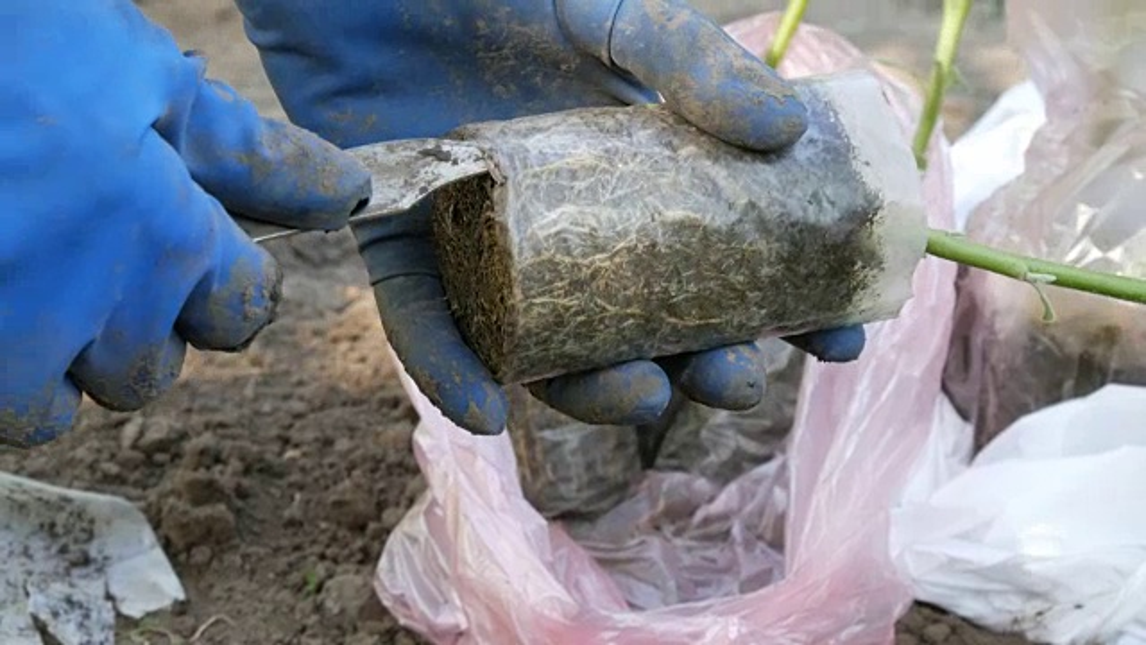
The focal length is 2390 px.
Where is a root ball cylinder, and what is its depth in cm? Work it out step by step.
Pixel: (677, 233)
Edge pixels: (441, 262), (921, 201)
Size in the image = sqrt((921 - 441)**2 + (262 - 201)**2) = 484 px
True size ~ 14.0 cm
Distance = focal length * true size / size in the image = 2390 * 14.0 / 484 = 69.1 cm
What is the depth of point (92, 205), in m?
0.57
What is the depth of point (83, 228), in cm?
57.4
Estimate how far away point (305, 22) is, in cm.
77.3
